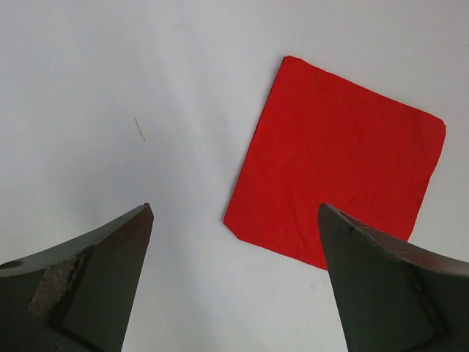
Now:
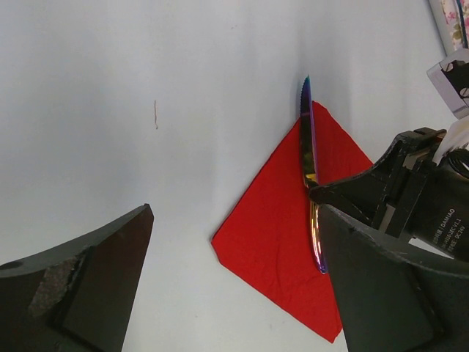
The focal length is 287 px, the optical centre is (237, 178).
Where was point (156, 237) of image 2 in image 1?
[173, 231]
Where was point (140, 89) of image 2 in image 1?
[120, 114]
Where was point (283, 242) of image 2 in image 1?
[297, 204]
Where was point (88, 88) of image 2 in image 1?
[81, 129]
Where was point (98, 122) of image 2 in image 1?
[97, 152]
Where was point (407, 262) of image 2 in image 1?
on the gripper
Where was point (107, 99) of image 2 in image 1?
[98, 131]
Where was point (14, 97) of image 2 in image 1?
[35, 156]
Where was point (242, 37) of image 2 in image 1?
[192, 30]
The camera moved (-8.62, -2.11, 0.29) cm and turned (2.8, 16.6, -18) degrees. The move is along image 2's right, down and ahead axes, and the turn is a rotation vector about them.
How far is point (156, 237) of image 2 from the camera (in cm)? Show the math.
Same point in image 1: (173, 231)
Lens distortion: small
Corrected for the turn = (173, 231) rotated by (-2.8, -16.6, 18) degrees = (59, 213)
Disparity in x = 59 - 156 = -97 px
Pixels from centre = 59 - 237 = -178 px
Depth = (focal length * move right - pixels from centre * move ahead) / disparity = (287 * (-8.62) - (-178) * 0.29) / (-97) = (-2473.94 - (-51.62)) / (-97) = -2422.32 / (-97) = 25.0 cm
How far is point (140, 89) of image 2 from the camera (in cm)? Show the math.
Same point in image 1: (120, 114)
Lens distortion: small
Corrected for the turn = (120, 114) rotated by (-2.8, -16.6, 18) degrees = (41, 67)
Disparity in x = 41 - 140 = -99 px
Pixels from centre = 41 - 237 = -196 px
Depth = (focal length * move right - pixels from centre * move ahead) / disparity = (287 * (-8.62) - (-196) * 0.29) / (-99) = (-2473.94 - (-56.84)) / (-99) = -2417.1 / (-99) = 24.4 cm
